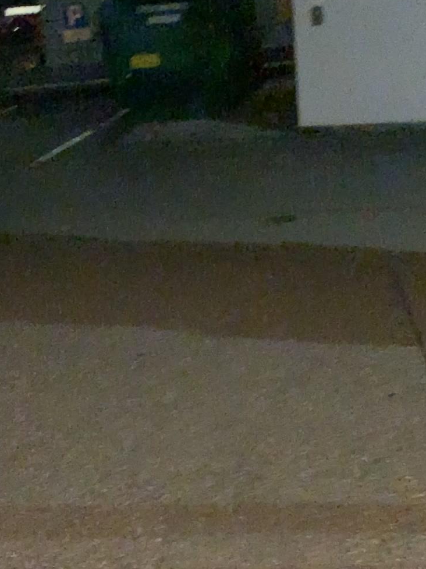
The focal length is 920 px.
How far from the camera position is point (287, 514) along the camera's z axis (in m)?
2.87

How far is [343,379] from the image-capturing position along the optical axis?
3.96 meters

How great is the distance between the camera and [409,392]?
3762 millimetres

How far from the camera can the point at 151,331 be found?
4.84 meters

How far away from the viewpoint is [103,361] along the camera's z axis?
173 inches

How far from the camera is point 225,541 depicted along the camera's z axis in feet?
9.01

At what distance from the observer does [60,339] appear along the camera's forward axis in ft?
15.8

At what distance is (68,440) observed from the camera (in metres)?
3.56

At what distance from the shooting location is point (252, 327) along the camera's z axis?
478 cm
